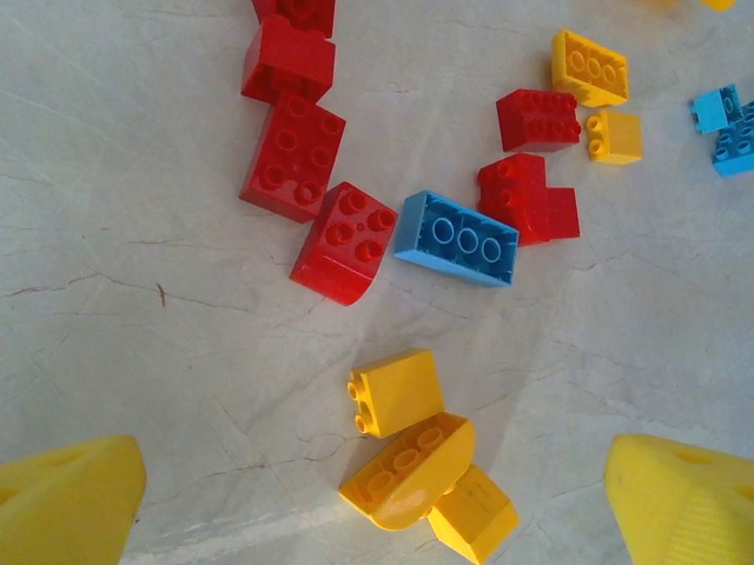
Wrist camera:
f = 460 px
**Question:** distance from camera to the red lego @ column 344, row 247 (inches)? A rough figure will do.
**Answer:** Close to 8 inches.

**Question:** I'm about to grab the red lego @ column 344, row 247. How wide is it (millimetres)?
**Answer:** That'd be about 34 millimetres.

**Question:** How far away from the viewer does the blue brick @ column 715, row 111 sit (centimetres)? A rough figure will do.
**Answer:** Approximately 38 centimetres.

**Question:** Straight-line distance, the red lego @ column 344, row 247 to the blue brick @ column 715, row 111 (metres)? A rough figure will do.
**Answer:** The distance is about 0.36 metres.

